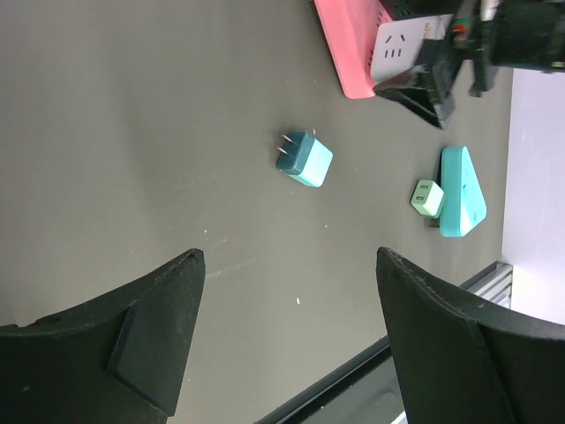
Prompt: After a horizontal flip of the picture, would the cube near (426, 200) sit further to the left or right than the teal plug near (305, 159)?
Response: left

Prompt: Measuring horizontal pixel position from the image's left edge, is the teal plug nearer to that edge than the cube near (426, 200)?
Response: yes

